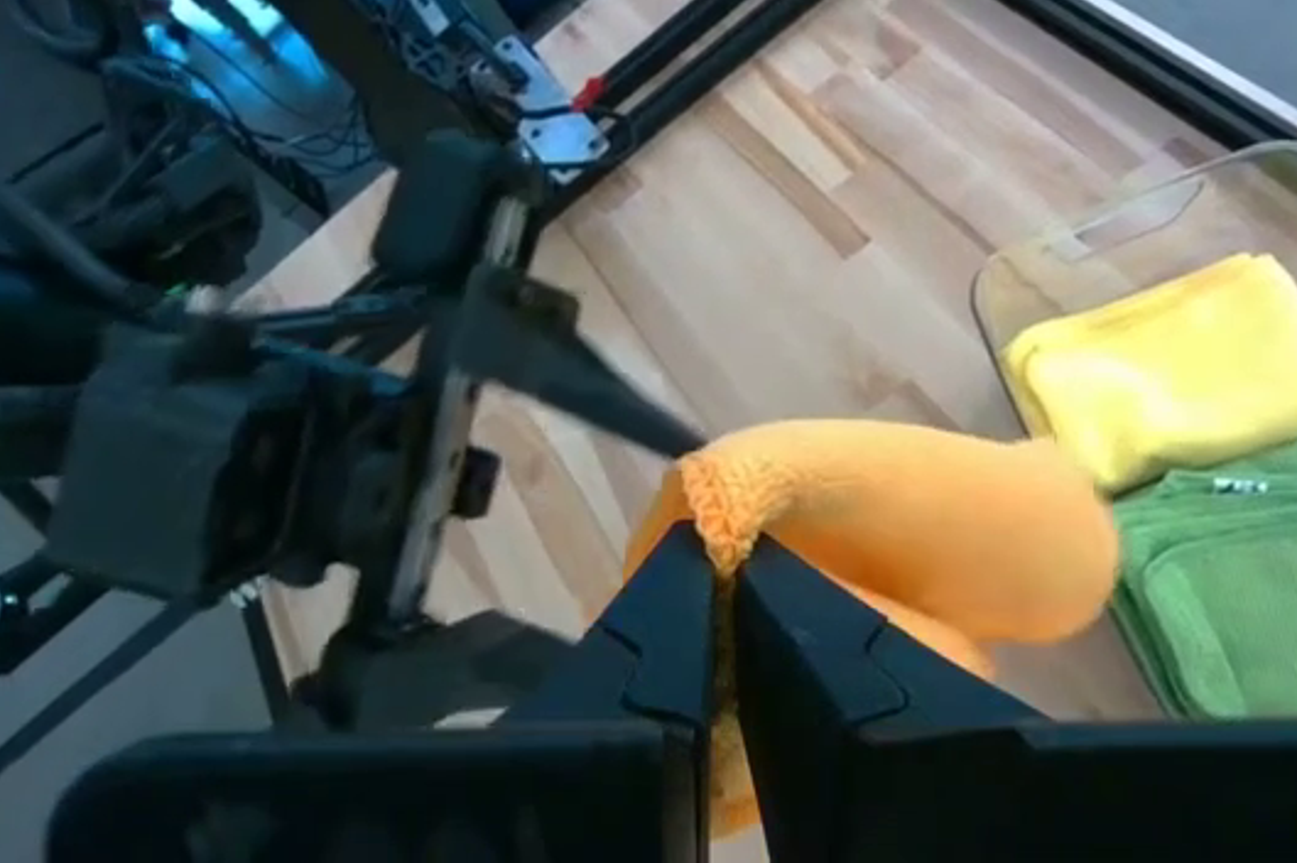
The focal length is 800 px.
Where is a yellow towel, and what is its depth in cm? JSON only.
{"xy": [1182, 376], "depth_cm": 40.7}
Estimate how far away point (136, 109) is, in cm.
24.5
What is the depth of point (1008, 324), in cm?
48.8
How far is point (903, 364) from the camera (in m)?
0.506
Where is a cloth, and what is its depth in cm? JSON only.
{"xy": [952, 523], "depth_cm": 12.3}
